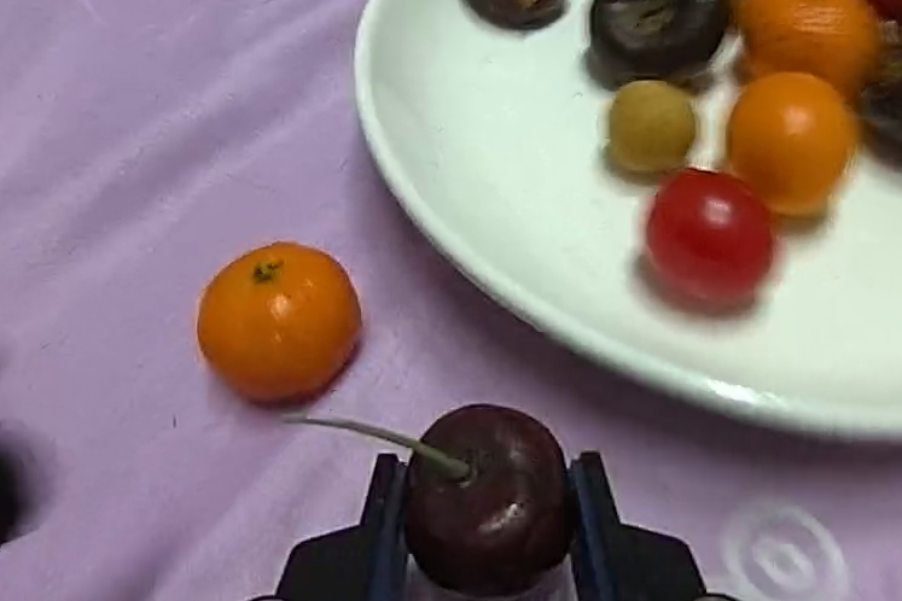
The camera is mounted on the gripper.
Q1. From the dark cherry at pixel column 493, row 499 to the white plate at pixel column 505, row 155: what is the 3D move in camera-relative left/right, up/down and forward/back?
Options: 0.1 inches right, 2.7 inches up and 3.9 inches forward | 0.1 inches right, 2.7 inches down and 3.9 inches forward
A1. 0.1 inches right, 2.7 inches up and 3.9 inches forward

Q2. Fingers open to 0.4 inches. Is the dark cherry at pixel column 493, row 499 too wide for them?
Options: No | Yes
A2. Yes

